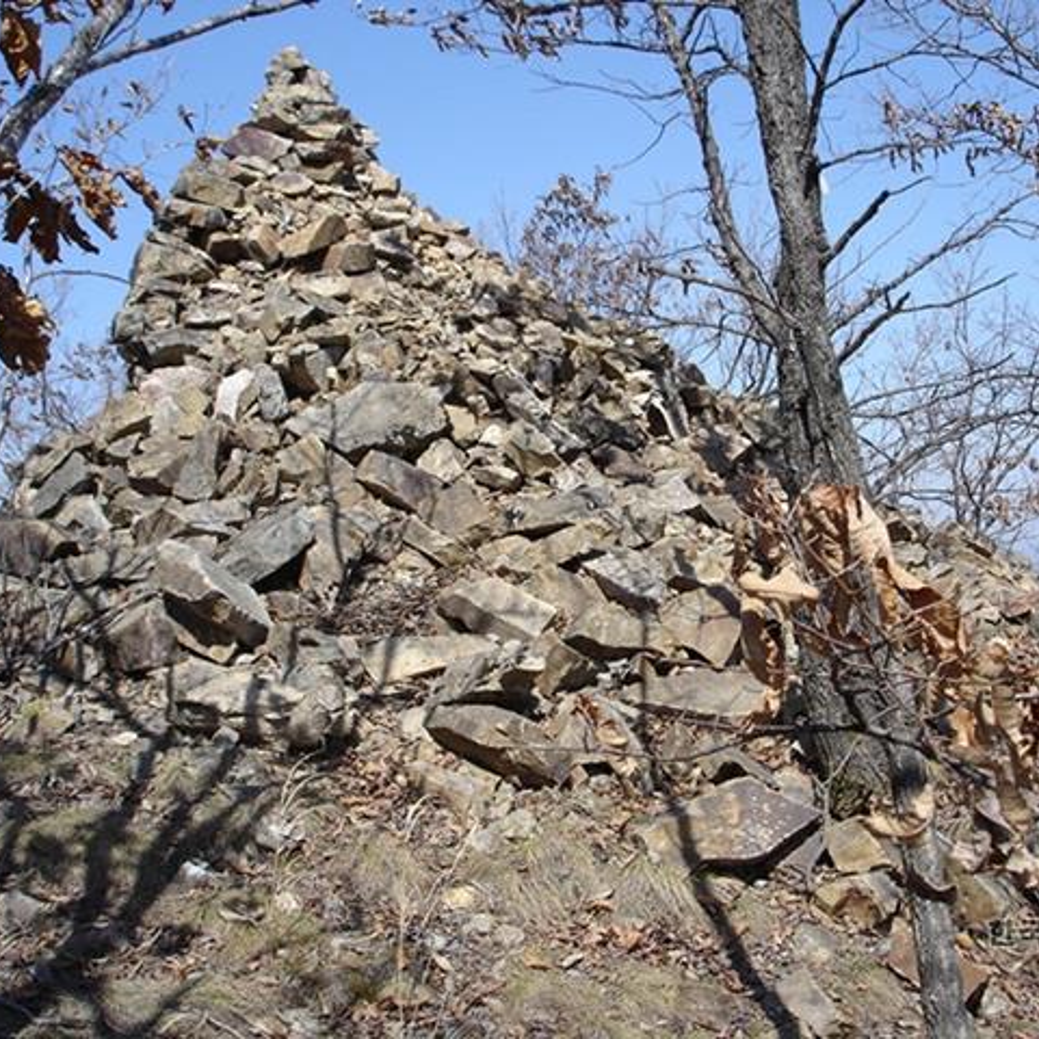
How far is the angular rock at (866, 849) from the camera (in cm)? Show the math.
Opposite edges: (826, 850), (892, 850)
True size ≈ 27.5 cm
Apparent size = 892 - 826 = 66 px
Focal length ≈ 1230 px
Distance = focal length × true size / apparent size = 1230 × 27.5 / 66 = 512.5 cm
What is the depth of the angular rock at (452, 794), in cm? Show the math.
Opposite edges: (406, 769), (494, 803)
True size ≈ 37.7 cm
Apparent size = √((494 - 406)² + (803 - 769)²) = 94 px
Distance = focal length × true size / apparent size = 1230 × 37.7 / 94 = 493.3 cm
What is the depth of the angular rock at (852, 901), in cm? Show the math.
Opposite edges: (813, 899), (901, 899)
True size ≈ 34.5 cm
Apparent size = 901 - 813 = 88 px
Distance = focal length × true size / apparent size = 1230 × 34.5 / 88 = 482.2 cm
